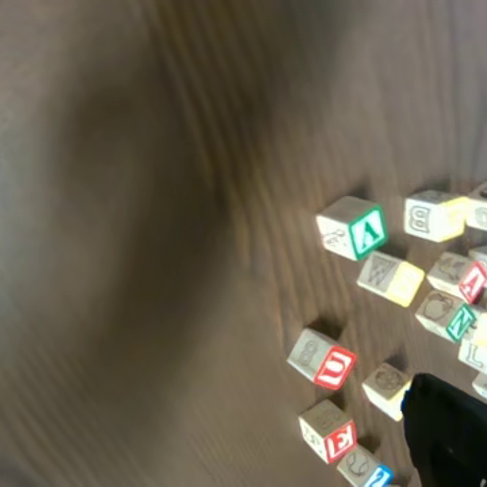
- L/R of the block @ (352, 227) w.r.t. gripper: right
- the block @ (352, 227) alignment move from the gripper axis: 10.7 cm right / 4.4 cm down
